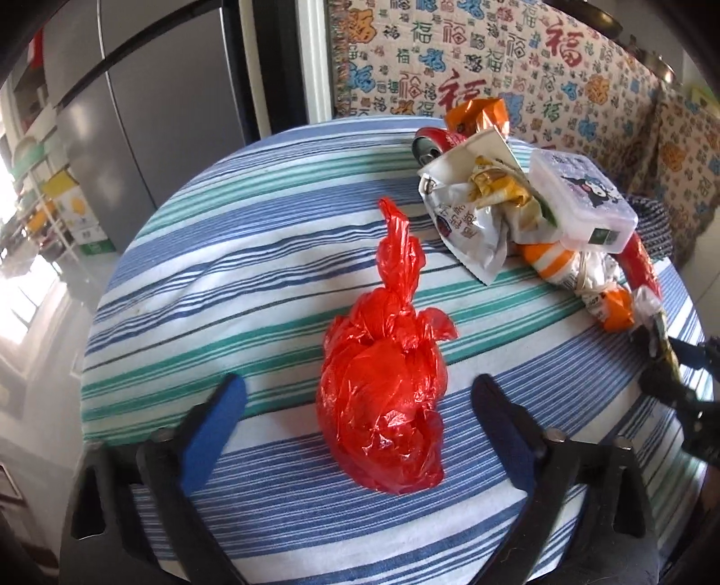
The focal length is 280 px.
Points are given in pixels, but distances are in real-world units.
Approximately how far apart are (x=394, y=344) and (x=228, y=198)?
0.208m

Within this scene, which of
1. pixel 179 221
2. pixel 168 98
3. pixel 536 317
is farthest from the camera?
pixel 168 98

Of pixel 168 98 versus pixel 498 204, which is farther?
pixel 168 98

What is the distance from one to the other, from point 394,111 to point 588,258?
53.7cm

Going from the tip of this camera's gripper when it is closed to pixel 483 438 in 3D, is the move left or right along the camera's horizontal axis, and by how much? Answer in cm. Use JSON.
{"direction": "right", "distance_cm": 5.5}

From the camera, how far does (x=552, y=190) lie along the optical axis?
12.5 cm

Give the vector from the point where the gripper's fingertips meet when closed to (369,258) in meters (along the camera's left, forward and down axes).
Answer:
(-0.007, 0.037, -0.059)

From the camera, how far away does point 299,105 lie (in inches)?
17.48

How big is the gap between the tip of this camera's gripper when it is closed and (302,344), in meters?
0.030

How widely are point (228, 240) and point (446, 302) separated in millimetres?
154

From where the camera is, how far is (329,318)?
0.464 ft

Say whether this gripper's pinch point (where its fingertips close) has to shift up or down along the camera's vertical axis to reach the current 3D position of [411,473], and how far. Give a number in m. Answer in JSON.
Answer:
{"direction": "down", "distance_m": 0.022}

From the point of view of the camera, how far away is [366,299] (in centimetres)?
10.7

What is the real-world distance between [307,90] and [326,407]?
0.564 metres

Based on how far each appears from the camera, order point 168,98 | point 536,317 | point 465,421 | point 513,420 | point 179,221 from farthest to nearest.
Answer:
point 168,98 → point 179,221 → point 536,317 → point 465,421 → point 513,420

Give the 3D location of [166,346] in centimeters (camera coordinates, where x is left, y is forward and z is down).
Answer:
(11.1, 13.1, 2.7)

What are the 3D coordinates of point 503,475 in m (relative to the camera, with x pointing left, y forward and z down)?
(-0.063, 0.090, 0.076)

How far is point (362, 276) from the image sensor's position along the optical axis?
0.159m

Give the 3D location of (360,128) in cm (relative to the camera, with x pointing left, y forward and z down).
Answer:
(-0.2, 32.0, -22.8)

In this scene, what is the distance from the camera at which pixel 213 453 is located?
0.074 meters

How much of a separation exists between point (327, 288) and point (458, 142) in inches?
5.96

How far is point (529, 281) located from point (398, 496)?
0.485 ft

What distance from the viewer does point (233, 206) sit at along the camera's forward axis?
20.9 centimetres

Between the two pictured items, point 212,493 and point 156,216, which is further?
point 156,216

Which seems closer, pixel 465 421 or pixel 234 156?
pixel 465 421

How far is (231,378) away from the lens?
0.097m

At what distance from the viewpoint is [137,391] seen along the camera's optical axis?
0.112 metres
